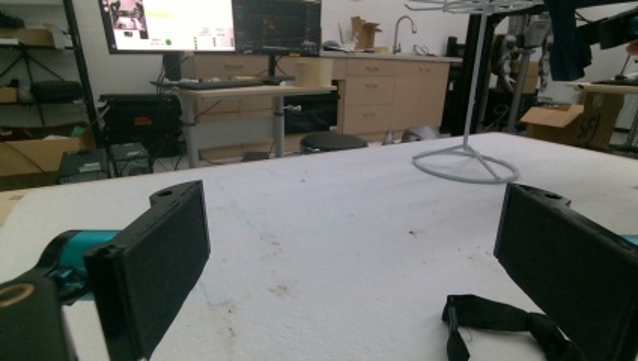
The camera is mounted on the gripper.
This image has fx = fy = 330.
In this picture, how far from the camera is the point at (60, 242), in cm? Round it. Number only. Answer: 7
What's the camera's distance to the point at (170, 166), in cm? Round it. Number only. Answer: 236
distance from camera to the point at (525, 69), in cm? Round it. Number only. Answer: 293
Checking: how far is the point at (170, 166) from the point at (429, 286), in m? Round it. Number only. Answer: 2.44
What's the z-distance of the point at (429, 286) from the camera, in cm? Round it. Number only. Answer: 21
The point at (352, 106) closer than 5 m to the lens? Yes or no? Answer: Yes.
